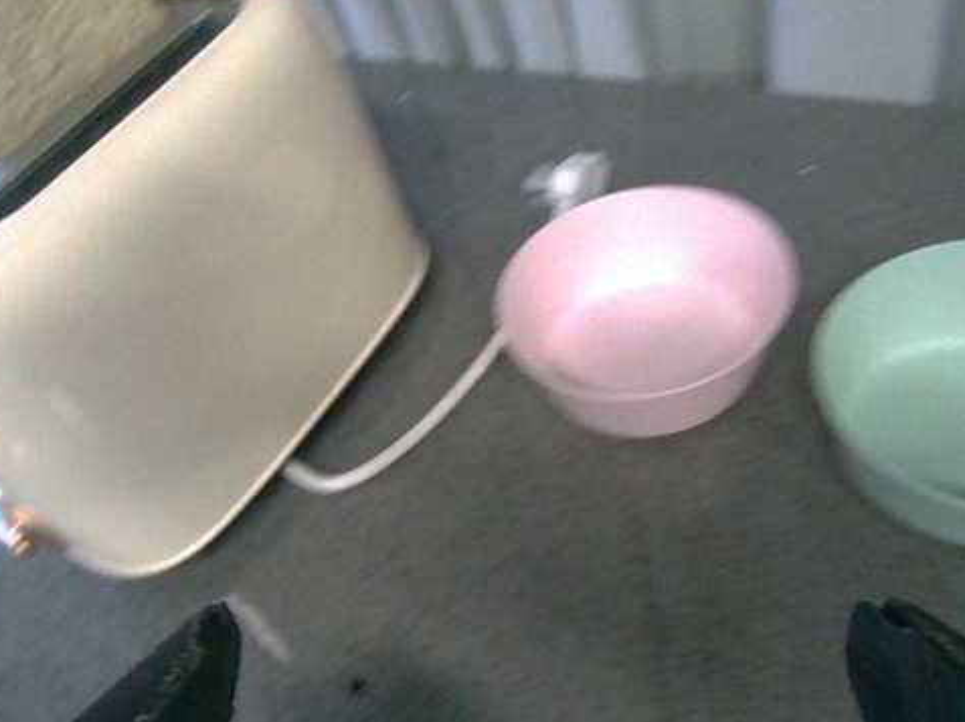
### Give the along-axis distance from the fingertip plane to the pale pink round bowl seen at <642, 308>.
Approximately 27.6 cm.

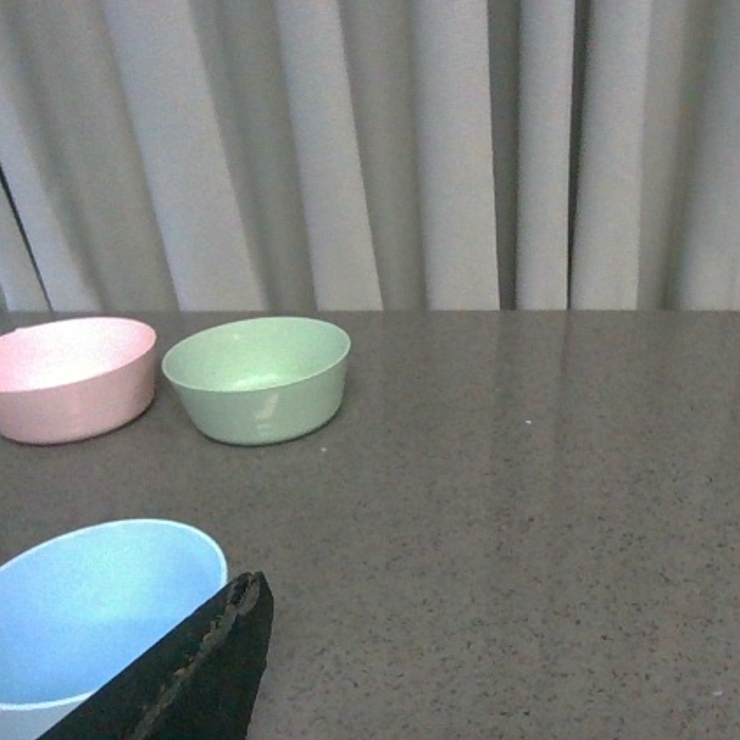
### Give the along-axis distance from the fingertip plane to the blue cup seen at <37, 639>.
Approximately 8.9 cm.

